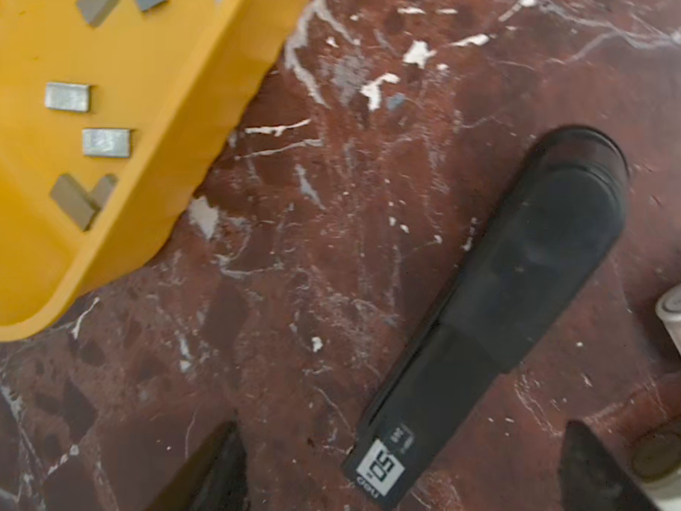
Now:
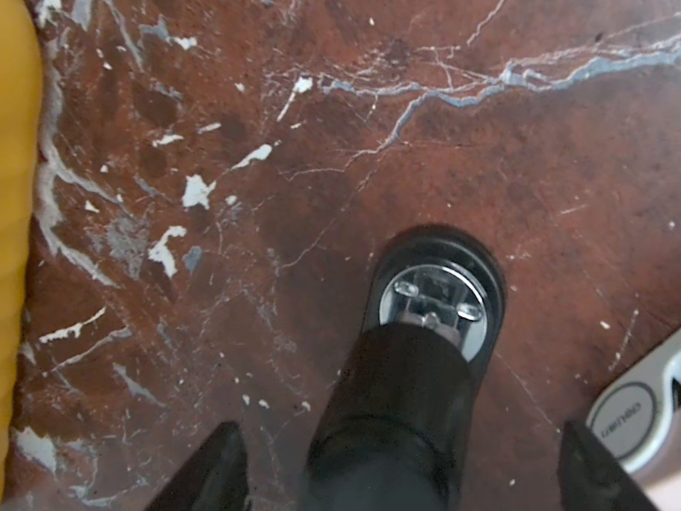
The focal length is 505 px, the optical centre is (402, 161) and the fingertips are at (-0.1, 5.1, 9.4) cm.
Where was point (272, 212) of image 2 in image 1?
[469, 84]
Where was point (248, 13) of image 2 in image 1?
out of view
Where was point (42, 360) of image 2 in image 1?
[240, 147]
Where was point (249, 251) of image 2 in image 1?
[440, 108]
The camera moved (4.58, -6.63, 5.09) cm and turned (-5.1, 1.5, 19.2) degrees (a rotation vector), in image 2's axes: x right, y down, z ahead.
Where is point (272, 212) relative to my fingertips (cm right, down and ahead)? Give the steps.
Same point in image 1: (469, 84)
Lens distortion: small
Corrected for the turn = (469, 84) rotated by (5.1, -1.5, -19.2) degrees = (420, 22)
Disparity in y = 22 − 212 = -190 px
Pixels from centre = 22 − 161 = -139 px
Depth = (focal length × move down − pixels from centre × move ahead) / disparity = (505 × (-6.63) − (-139) × 5.09) / (-190) = (-3348.15 − (-707.51)) / (-190) = -2640.64 / (-190) = 13.9 cm
Right of the camera = (x − centre x) × depth / focal length = (272 − 402) × 13.9 / 505 = -3.6 cm
Down from the camera = (y − centre y) × depth / focal length = (212 − 161) × 13.9 / 505 = 1.4 cm
From the fingertips = (right, down, depth) − fingertips = (-3.6, 1.4, 13.9) − (-0.1, 5.1, 9.4) = (-3.5, -3.7, 4.5) cm
Between the fingers? no
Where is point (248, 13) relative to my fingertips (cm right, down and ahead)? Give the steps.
Same point in image 1: out of view, so can't triangulate
Depth ≈ 13.5 cm
Right of the camera ≈ -4.1 cm
Down from the camera ≈ -3.7 cm
From the fingertips = (right, down, depth) − fingertips = (-4.1, -3.7, 13.5) − (-0.1, 5.1, 9.4) = (-4.0, -8.8, 4.1) cm
Between the fingers? no
